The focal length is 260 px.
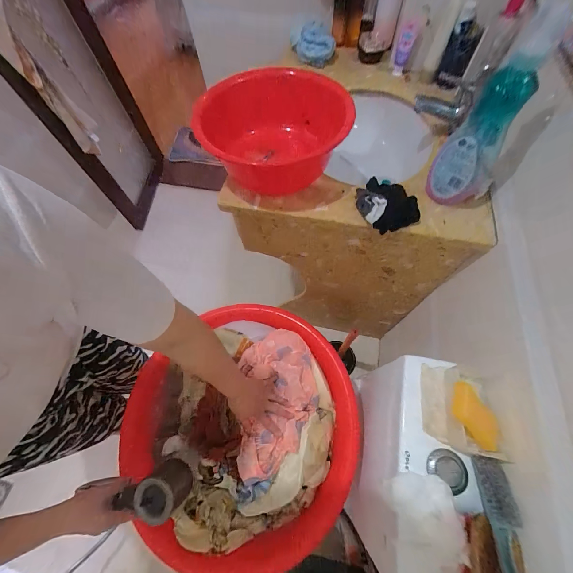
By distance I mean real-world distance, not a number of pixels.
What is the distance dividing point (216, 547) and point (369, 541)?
29.2 cm

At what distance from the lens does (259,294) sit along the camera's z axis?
3.008ft

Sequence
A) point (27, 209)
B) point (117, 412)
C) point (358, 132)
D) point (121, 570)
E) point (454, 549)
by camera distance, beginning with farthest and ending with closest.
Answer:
point (121, 570)
point (358, 132)
point (117, 412)
point (454, 549)
point (27, 209)

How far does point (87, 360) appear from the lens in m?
0.57

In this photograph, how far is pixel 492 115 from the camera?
419 mm

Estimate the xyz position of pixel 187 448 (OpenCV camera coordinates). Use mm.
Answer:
(-221, 362, 579)

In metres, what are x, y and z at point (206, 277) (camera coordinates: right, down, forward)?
(-0.271, -0.031, 0.881)

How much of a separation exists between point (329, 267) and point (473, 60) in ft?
2.06

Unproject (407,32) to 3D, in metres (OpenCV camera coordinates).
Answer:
(0.358, -0.756, 0.773)

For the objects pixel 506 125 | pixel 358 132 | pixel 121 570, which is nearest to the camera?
pixel 506 125

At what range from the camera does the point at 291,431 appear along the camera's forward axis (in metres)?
0.58

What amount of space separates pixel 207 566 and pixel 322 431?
31.4cm

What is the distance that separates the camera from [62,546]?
38.16 inches

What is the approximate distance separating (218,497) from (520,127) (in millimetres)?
941

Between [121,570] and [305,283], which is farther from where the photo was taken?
[121,570]

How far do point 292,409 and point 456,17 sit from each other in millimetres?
1092

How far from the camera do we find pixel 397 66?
0.88m

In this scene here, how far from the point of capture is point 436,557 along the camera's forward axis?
0.35m

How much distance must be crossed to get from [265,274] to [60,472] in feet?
3.43

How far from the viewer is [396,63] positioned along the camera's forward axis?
34.23 inches

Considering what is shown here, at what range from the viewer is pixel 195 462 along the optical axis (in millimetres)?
558

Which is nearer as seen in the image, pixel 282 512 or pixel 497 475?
pixel 497 475

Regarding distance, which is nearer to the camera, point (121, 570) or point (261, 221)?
point (261, 221)
